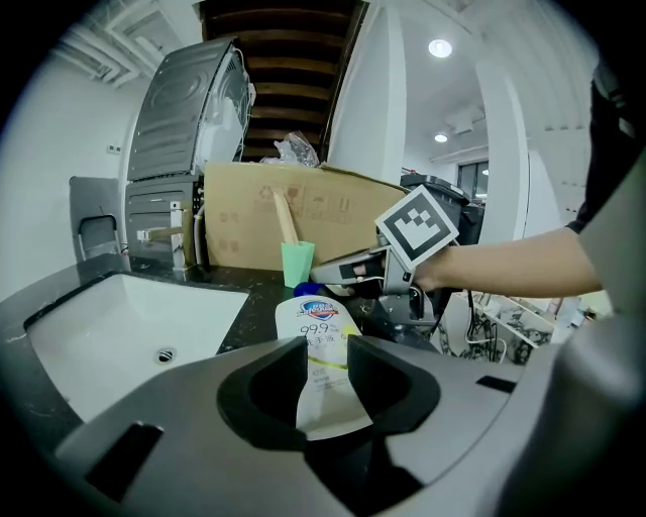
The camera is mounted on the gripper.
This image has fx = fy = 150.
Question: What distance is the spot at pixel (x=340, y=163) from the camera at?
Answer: 1235 mm.

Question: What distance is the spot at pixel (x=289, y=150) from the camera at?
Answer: 427 mm.

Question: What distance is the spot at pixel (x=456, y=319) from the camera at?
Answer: 485 mm.

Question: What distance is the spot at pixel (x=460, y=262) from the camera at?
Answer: 144 mm.

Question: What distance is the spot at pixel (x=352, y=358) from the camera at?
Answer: 90 mm.

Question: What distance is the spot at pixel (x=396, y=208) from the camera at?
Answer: 145 mm.

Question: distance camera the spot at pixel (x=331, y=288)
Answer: 319 mm.

